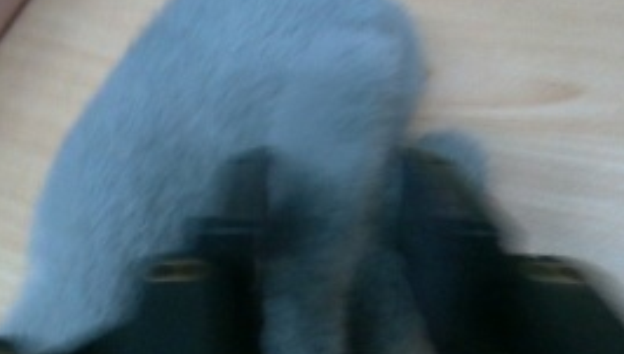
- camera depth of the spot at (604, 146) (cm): 17.3
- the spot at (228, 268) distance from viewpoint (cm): 7.5
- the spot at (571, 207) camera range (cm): 16.5
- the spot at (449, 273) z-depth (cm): 7.6
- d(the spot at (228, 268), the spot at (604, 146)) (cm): 14.8
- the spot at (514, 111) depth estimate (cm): 18.5
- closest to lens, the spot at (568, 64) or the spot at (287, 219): spot at (287, 219)
